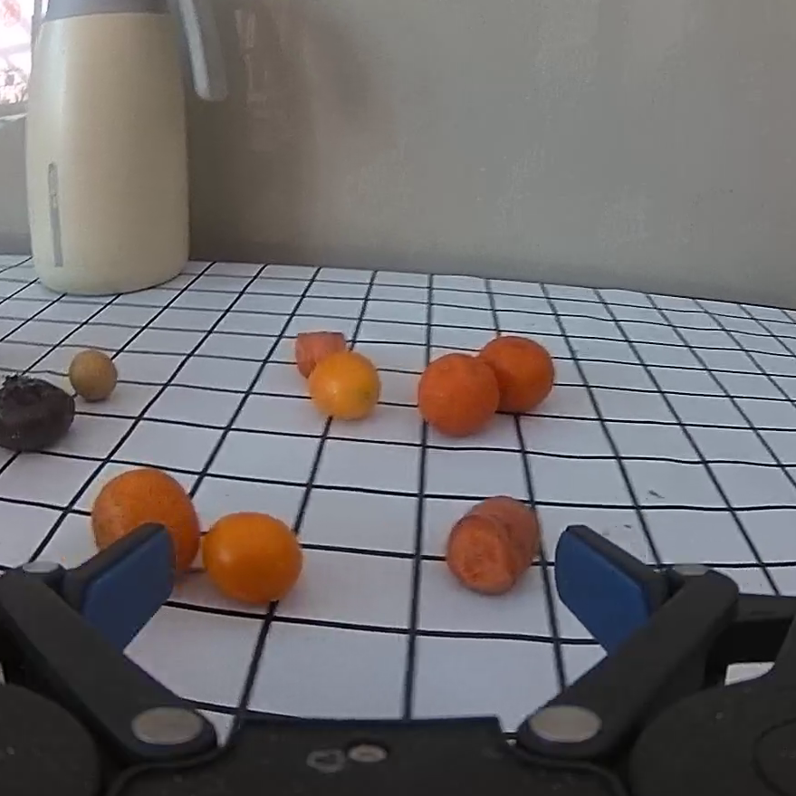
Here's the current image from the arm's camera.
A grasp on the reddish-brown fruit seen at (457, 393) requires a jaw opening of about 0.039 m.
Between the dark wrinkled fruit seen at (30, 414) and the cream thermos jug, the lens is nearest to the dark wrinkled fruit.
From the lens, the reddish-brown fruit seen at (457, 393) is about 0.316 m away.
